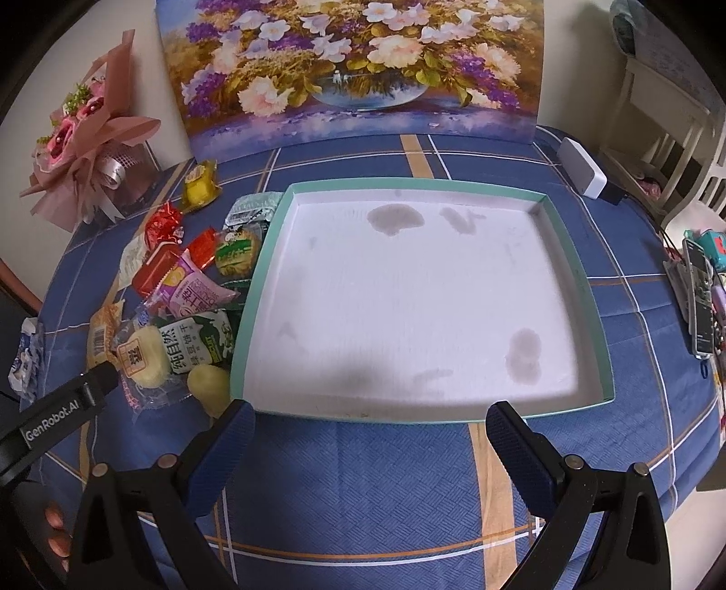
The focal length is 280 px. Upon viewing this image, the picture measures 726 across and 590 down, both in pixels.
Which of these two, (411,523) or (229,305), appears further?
(229,305)

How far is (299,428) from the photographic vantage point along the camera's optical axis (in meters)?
0.19

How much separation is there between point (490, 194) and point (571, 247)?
0.350ft

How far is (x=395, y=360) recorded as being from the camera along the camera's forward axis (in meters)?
0.21

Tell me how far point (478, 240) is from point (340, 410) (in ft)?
0.67

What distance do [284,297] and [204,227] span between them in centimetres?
18.3

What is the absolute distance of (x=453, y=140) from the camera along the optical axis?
35.8 centimetres

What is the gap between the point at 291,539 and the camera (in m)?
0.15

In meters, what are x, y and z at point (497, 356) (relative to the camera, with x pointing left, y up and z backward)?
(-0.103, -0.029, -0.203)

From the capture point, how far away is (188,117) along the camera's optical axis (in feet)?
0.98

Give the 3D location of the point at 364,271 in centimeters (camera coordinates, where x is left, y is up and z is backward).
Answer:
(0.3, 4.3, -24.7)

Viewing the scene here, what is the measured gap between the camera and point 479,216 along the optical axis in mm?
272

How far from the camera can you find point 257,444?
18.6cm

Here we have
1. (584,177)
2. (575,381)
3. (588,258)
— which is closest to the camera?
(575,381)

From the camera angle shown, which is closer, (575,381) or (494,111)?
(575,381)

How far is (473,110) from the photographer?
0.33 metres

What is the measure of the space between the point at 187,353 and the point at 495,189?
1.107ft

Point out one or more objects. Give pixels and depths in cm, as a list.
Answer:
- teal-rimmed tray [585, 290]: 19.9 cm
